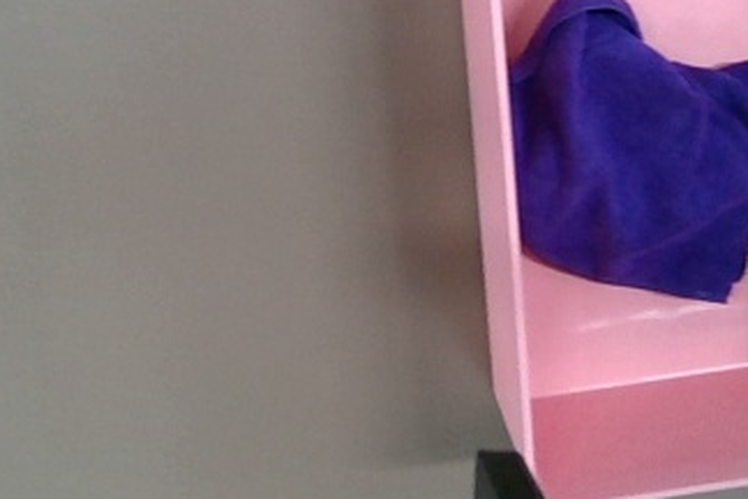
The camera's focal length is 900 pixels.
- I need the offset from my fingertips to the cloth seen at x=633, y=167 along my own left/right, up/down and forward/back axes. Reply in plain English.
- Move 8.3 inches to the right, 0.3 inches up and 13.2 inches forward.
